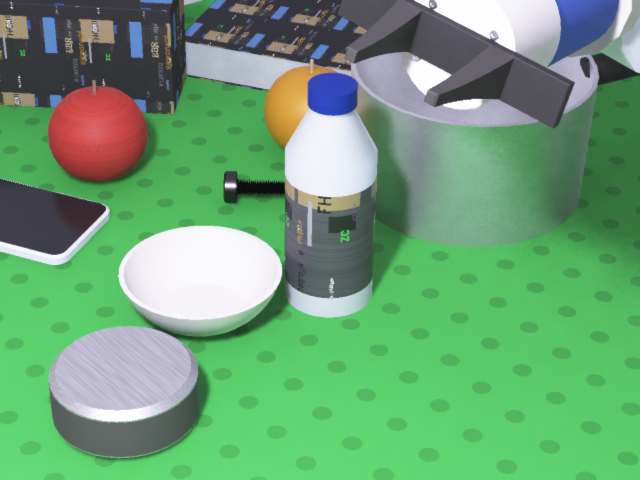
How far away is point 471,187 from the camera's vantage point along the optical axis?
3.326 ft

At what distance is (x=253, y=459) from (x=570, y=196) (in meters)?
0.328

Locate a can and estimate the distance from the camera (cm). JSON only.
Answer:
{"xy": [124, 392], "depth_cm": 85.3}

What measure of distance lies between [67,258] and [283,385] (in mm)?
192

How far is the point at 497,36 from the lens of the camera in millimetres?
704

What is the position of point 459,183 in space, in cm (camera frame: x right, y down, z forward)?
(9.2, -3.7, 101.3)

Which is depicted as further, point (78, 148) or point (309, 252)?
point (78, 148)

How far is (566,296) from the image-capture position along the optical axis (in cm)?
99.5

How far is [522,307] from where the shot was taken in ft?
3.230

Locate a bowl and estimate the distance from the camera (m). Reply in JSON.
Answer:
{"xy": [200, 279], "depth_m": 0.995}

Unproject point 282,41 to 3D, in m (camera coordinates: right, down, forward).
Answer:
(-0.030, -0.158, 1.223)

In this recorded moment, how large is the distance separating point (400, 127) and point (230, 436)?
25.1cm

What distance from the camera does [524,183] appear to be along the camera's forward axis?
1018 millimetres

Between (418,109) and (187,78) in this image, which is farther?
(187,78)

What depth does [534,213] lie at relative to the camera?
1.038m

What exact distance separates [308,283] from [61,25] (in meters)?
0.327

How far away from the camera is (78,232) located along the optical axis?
1.034 metres

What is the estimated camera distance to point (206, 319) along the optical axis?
0.915 m

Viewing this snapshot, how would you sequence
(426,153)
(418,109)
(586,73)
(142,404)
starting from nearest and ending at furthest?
(142,404), (426,153), (586,73), (418,109)
